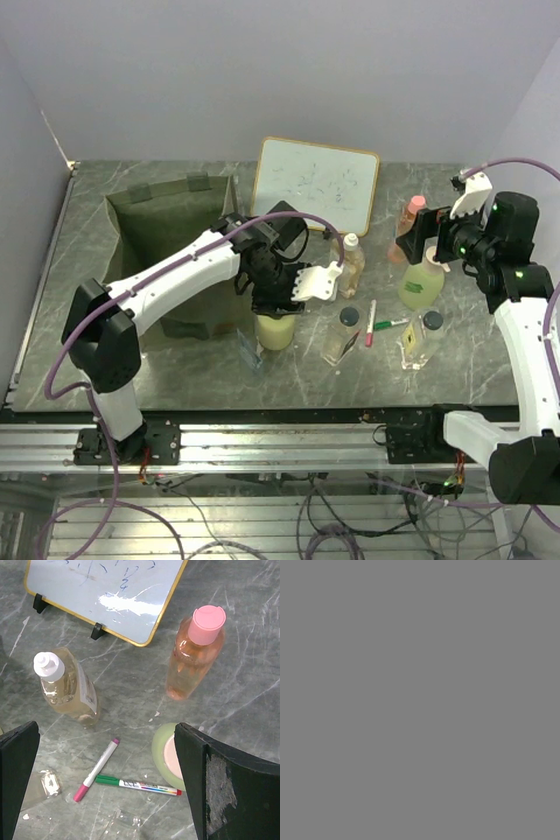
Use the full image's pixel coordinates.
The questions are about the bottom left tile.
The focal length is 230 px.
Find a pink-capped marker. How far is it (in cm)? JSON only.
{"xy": [97, 770], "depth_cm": 38.6}
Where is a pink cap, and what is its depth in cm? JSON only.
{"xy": [207, 622], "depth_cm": 21.9}
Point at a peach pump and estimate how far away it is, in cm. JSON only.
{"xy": [169, 755], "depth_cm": 21.2}
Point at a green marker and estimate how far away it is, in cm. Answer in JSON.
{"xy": [137, 784], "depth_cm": 37.2}
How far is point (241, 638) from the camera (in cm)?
42.0
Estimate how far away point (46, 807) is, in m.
0.390
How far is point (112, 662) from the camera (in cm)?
44.2
